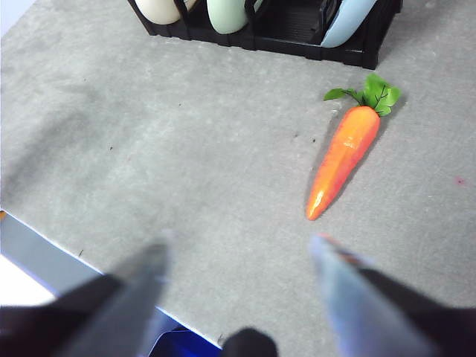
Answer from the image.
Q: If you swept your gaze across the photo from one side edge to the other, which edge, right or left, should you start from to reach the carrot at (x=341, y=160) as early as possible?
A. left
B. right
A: B
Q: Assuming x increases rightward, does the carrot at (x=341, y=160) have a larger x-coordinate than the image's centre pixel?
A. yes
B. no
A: A
